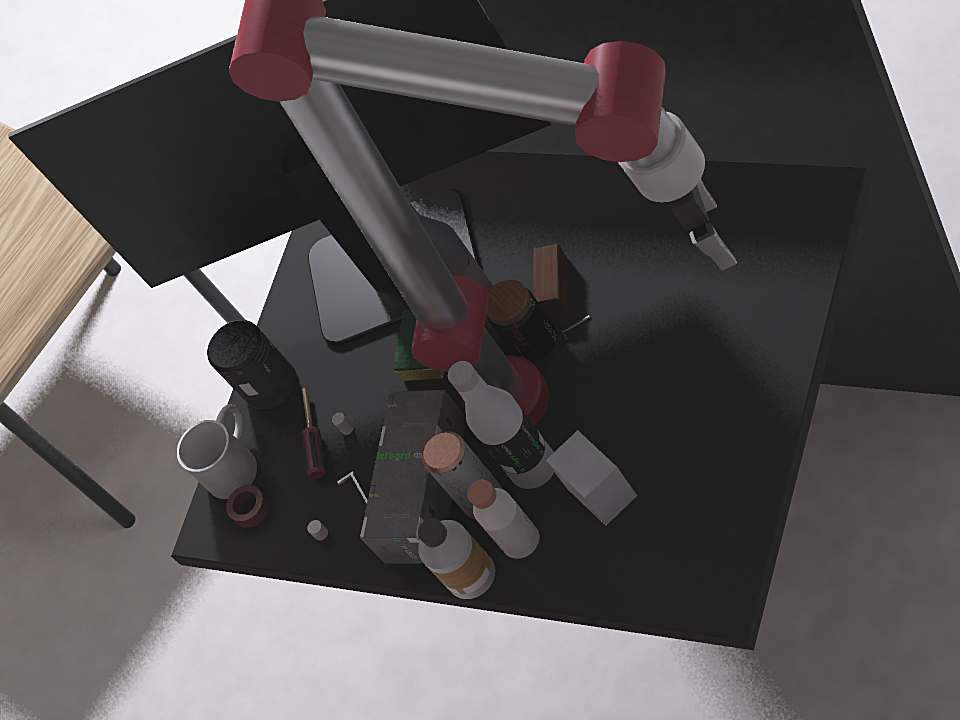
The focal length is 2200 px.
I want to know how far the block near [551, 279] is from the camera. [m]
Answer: 2.67 meters, roughly.
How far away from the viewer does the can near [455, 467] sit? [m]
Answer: The depth is 2.47 meters.
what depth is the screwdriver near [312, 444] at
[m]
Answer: That's 2.69 meters.
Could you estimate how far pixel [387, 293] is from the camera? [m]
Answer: It's 2.78 meters away.
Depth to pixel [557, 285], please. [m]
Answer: Approximately 2.66 meters.
